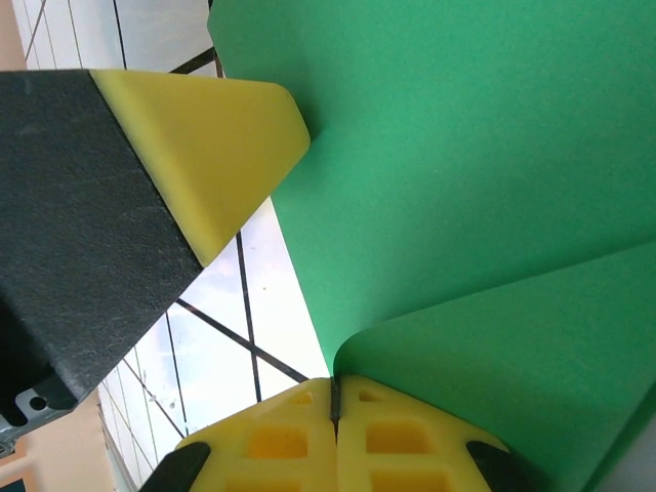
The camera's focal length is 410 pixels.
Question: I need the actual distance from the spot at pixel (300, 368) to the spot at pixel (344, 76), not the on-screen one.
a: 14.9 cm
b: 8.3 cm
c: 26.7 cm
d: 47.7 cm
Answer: b

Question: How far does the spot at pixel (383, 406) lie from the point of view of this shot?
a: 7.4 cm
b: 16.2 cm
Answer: a

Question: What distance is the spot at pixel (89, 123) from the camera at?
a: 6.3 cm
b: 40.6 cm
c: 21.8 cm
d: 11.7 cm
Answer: a

